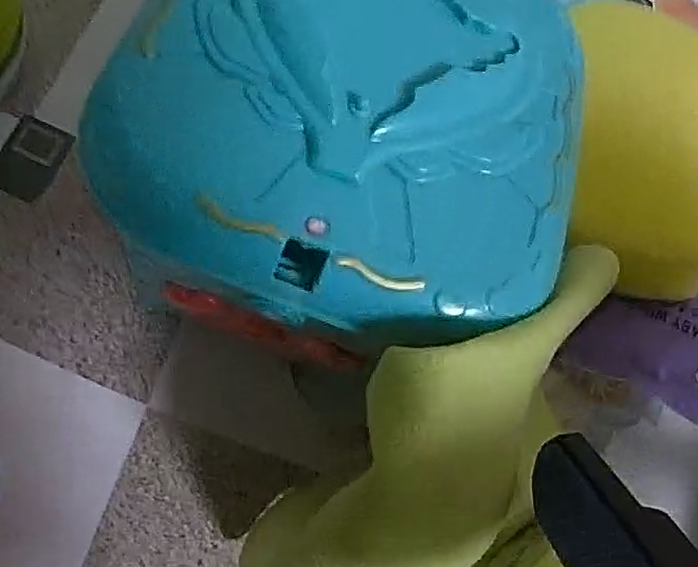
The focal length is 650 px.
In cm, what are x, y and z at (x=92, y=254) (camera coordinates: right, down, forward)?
(-6.9, -0.8, 16.6)

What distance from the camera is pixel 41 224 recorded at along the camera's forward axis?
164 millimetres

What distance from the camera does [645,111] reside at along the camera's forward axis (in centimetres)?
17.5

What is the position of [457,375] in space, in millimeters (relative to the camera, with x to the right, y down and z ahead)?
(17, 14, 97)

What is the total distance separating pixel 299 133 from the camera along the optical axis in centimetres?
9.3

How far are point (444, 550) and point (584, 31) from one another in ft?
0.523

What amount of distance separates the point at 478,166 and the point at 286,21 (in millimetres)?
38

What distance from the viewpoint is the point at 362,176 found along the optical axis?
9.3cm

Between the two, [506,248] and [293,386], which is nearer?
[506,248]

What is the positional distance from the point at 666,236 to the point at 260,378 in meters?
0.117

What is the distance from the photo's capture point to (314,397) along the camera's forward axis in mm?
171

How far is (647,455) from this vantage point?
0.190 m

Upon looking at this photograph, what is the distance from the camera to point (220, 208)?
88 mm

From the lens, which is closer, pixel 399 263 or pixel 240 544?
pixel 399 263

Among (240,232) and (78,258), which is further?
(78,258)

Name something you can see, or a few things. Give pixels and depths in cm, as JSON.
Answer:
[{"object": "lime green cloth", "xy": [401, 480], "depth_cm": 10.2}, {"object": "teal plastic case", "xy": [337, 121], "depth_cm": 9.4}]

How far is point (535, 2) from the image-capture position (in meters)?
0.113

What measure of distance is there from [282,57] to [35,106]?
11.5 centimetres
